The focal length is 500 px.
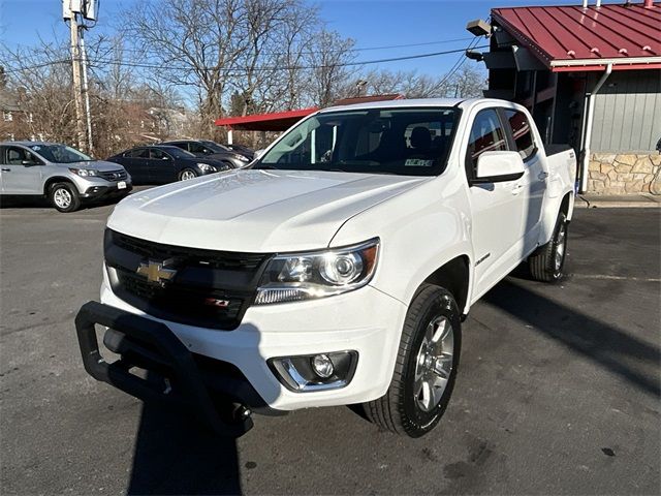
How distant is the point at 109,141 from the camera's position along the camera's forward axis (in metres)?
24.7

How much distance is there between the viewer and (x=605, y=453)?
2539 mm

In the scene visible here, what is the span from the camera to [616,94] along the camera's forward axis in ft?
38.6

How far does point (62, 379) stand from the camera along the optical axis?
338 centimetres

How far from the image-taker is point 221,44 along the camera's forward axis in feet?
133

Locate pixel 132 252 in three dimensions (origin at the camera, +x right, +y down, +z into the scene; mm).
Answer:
(-1011, 24, 2564)

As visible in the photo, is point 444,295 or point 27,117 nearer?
point 444,295

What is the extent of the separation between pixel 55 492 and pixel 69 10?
950 inches

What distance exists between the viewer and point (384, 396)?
93.5 inches

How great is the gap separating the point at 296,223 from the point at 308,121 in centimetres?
214

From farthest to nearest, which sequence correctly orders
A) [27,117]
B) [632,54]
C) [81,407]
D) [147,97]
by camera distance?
[147,97]
[27,117]
[632,54]
[81,407]

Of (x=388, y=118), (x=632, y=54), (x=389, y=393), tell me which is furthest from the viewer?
(x=632, y=54)

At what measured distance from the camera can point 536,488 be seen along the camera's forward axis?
229 cm

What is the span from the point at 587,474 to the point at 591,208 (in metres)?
9.80

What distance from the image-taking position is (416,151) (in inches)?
129

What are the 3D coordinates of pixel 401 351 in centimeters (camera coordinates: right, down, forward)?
(33, 48, 232)

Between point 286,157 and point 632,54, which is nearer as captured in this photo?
point 286,157

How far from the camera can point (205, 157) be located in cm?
1753

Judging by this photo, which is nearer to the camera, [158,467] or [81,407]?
[158,467]

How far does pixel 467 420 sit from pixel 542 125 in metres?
16.4

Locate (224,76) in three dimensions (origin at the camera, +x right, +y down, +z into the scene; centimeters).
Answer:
(-875, -1413, 4147)

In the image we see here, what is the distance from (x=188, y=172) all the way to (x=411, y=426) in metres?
15.0

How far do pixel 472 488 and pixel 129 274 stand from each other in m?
1.95
